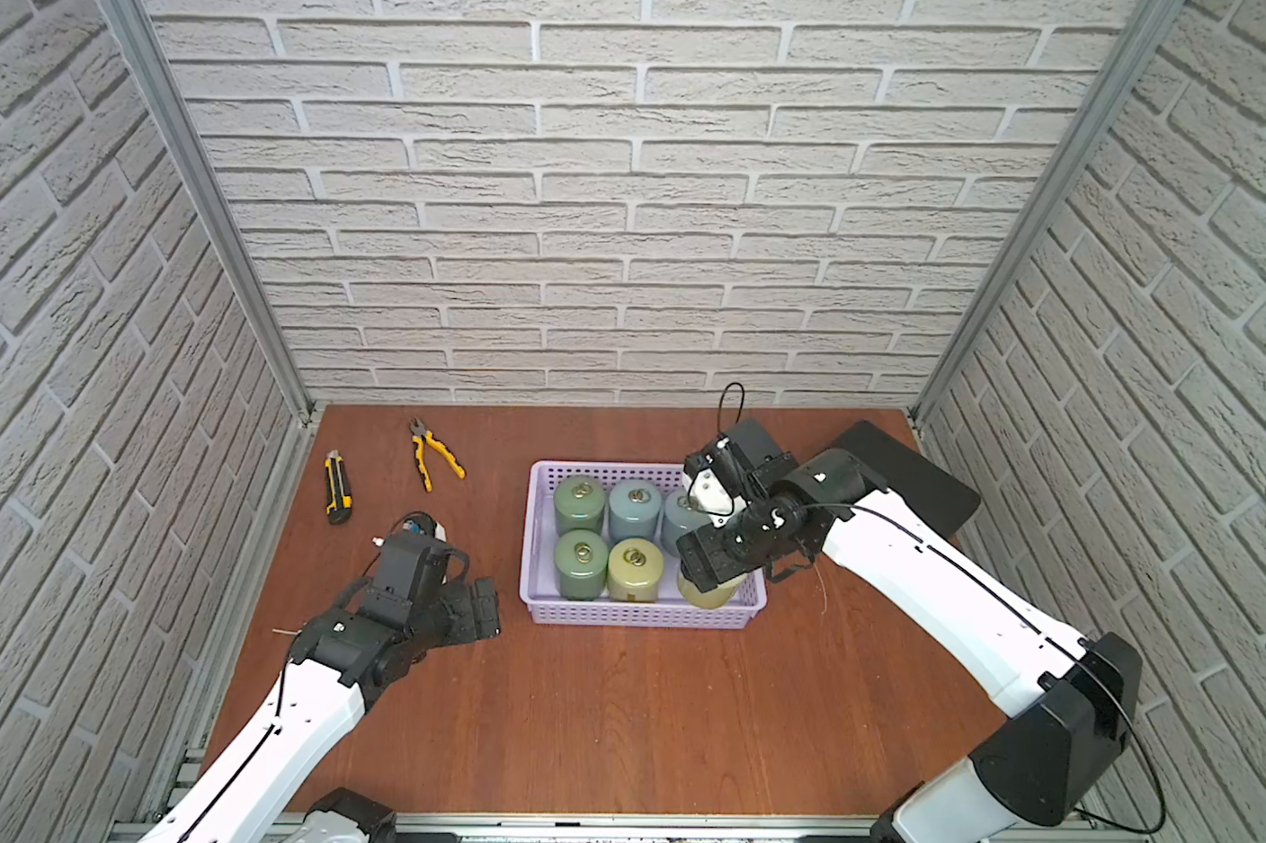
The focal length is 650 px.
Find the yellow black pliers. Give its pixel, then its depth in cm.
(422, 436), 116.3 cm
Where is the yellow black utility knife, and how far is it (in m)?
(339, 505), 1.068 m
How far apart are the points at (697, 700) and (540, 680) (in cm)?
21.6
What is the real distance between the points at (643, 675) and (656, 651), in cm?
4.4
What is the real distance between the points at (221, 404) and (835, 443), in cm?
99.7
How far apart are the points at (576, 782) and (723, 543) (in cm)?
36.8
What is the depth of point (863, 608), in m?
0.975
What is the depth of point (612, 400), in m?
1.259
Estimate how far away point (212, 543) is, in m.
0.974
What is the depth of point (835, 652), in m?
0.938
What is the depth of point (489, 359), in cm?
118.4
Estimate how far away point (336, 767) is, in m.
0.831
